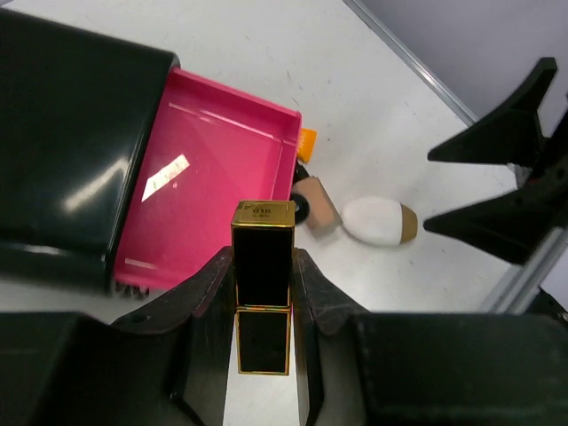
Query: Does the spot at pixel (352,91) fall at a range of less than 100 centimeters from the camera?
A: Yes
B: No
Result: A
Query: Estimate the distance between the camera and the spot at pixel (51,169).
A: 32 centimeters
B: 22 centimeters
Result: B
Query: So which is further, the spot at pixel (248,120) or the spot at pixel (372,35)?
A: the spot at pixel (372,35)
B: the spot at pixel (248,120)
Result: A
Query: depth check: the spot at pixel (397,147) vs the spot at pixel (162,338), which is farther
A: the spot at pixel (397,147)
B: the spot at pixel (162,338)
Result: A
